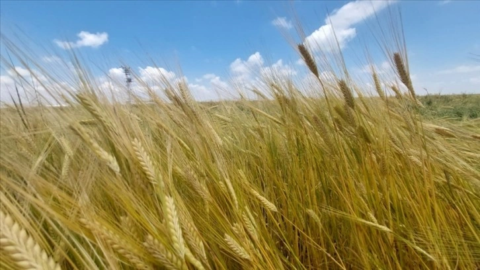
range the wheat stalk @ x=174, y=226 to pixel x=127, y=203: 7.4 cm
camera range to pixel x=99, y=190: 48.0 cm
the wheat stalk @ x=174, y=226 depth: 38.8 cm
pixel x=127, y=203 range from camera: 41.6 cm
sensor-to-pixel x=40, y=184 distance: 39.4 cm
